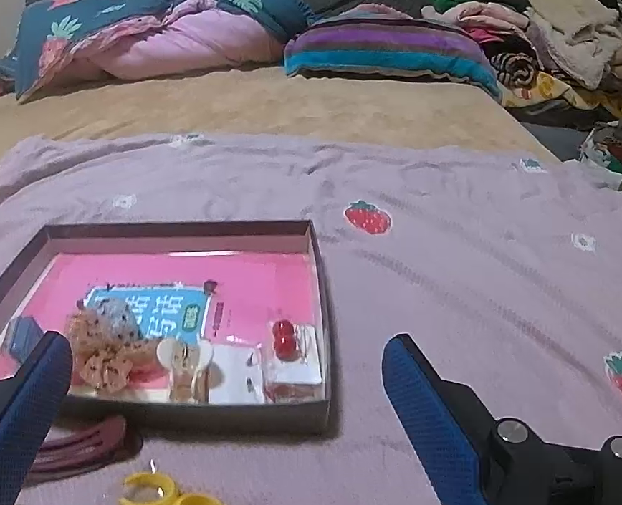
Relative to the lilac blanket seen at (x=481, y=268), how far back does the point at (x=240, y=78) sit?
Roughly 747 mm

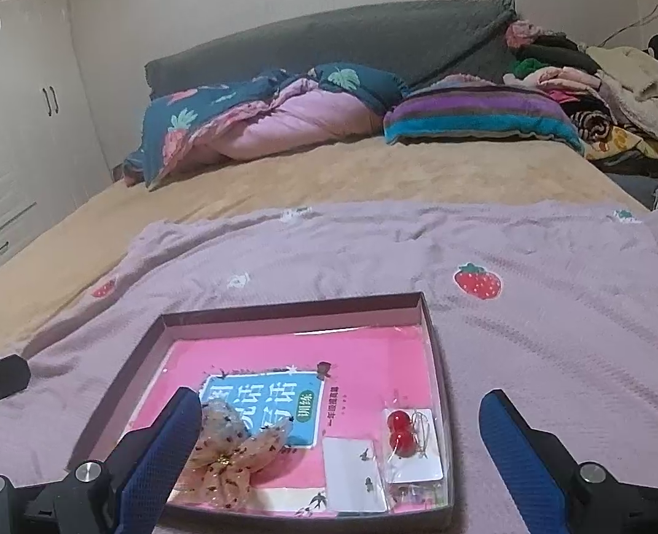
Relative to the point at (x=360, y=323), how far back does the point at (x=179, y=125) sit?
Roughly 826 mm

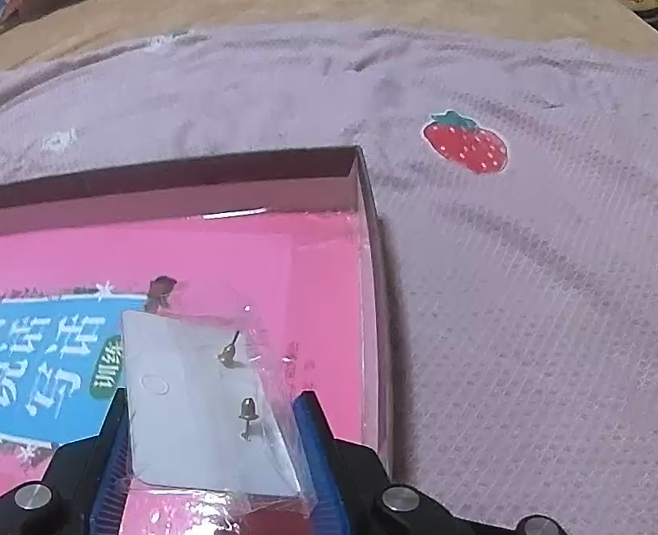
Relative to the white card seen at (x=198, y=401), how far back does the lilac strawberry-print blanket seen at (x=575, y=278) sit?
Roughly 86 mm

